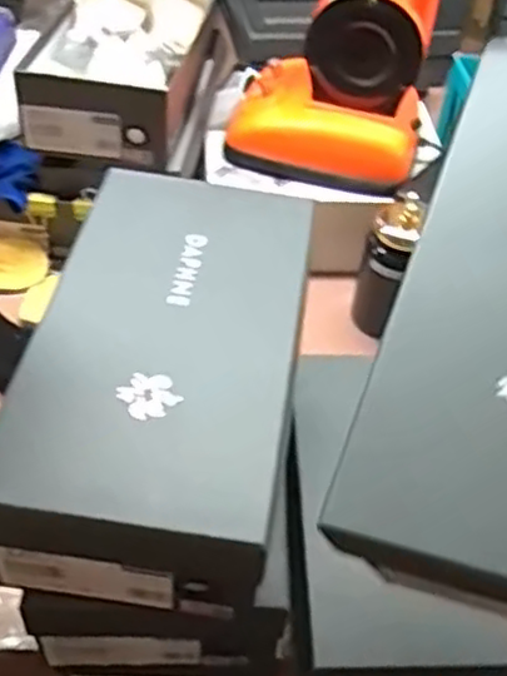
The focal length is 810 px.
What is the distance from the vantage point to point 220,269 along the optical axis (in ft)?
1.816

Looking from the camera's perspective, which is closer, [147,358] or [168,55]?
[147,358]

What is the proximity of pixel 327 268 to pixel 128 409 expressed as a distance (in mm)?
545

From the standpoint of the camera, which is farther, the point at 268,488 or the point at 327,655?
the point at 327,655

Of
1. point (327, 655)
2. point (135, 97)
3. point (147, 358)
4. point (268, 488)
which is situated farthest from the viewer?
point (135, 97)

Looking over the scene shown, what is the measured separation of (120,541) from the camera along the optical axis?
0.426 metres

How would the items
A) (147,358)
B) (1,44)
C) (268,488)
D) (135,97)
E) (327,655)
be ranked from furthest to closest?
(1,44)
(135,97)
(327,655)
(147,358)
(268,488)

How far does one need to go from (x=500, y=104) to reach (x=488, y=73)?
0.75 inches

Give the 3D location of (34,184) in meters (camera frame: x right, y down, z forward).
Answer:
(-0.244, -0.171, 0.915)

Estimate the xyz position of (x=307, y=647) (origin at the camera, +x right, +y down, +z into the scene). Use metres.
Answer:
(0.038, 0.217, 0.572)

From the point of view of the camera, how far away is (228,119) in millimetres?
987

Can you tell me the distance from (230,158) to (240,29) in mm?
405

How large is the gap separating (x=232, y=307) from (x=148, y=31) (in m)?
0.567

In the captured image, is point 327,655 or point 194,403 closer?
point 194,403

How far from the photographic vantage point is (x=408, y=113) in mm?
907

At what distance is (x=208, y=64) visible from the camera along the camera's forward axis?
1052 mm

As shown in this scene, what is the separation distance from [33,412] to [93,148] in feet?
1.535

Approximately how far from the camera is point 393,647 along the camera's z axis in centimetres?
57.1

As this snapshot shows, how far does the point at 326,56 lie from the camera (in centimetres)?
86.2

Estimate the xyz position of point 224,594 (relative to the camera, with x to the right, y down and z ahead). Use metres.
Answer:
(-0.016, 0.143, 0.457)

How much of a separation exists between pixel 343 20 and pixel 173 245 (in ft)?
1.359

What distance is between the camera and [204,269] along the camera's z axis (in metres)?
0.553

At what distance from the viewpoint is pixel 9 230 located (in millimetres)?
933
